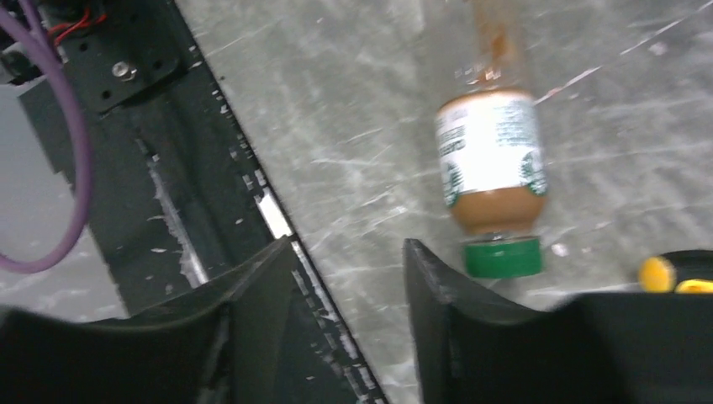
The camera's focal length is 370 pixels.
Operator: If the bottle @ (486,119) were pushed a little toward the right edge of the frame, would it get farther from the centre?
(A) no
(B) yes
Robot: B
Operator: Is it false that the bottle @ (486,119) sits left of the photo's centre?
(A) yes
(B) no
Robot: A
